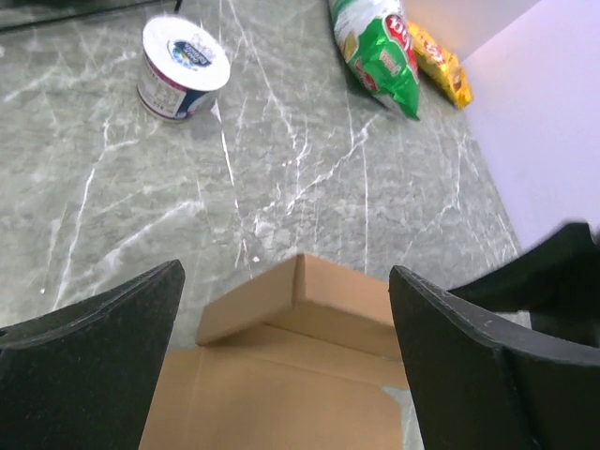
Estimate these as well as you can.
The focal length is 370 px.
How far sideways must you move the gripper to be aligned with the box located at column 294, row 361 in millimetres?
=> right by 2 millimetres
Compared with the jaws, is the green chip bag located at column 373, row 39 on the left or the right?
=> right
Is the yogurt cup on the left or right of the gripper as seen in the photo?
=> left
